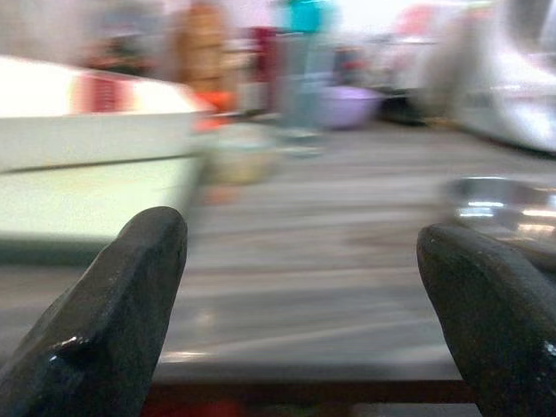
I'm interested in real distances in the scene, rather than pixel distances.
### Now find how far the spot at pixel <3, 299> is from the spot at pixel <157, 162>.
0.190 m

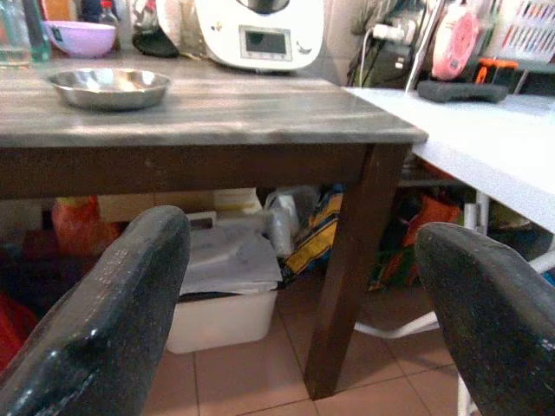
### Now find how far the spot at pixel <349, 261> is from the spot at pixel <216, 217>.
0.506 m

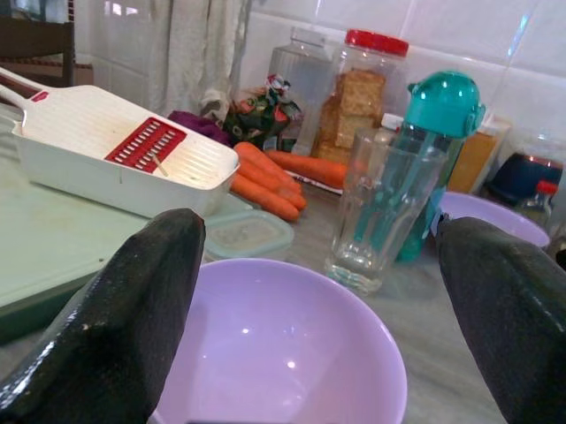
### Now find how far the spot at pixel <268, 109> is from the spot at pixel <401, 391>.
0.495 m

